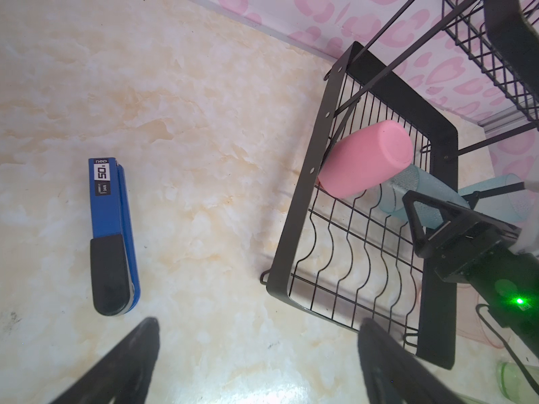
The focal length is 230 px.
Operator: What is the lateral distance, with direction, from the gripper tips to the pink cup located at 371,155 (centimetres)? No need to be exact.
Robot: Looks like 14 cm right.
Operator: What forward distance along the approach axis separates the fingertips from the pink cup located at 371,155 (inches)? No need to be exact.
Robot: 8 in forward.
